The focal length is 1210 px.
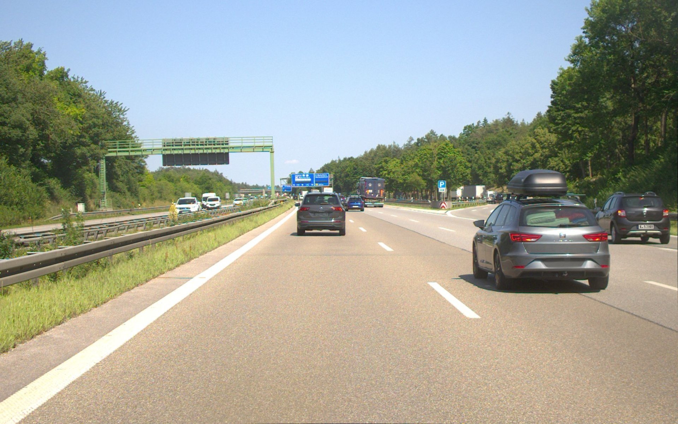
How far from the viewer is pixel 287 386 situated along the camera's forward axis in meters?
9.60

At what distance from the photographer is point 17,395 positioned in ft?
29.0

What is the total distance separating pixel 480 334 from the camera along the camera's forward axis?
12969 mm

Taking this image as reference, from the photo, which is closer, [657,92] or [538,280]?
[538,280]

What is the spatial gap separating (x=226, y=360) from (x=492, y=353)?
2532mm

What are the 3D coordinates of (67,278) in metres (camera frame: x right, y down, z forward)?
(-3.76, 0.98, 16.91)

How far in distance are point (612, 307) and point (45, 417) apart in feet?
31.5

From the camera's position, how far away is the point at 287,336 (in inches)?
500

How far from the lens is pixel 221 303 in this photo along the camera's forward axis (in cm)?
1628

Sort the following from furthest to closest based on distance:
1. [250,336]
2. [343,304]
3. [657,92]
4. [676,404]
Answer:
[657,92], [343,304], [250,336], [676,404]

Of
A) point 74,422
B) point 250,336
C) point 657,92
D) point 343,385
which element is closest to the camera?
point 74,422

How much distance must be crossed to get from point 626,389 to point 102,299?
8.33 meters

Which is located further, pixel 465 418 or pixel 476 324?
pixel 476 324

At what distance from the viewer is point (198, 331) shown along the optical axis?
13220 millimetres

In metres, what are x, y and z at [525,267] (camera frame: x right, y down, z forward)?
(2.68, 0.84, 17.10)

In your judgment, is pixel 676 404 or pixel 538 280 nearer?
pixel 676 404

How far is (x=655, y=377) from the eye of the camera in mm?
9869

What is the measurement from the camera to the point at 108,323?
45.2 feet

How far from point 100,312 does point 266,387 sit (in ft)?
20.3

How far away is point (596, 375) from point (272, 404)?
3.00 m

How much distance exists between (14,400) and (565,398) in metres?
4.00

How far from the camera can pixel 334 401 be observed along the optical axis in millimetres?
8780

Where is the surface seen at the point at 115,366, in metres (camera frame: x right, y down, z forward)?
(-1.92, 1.37, 10.49)
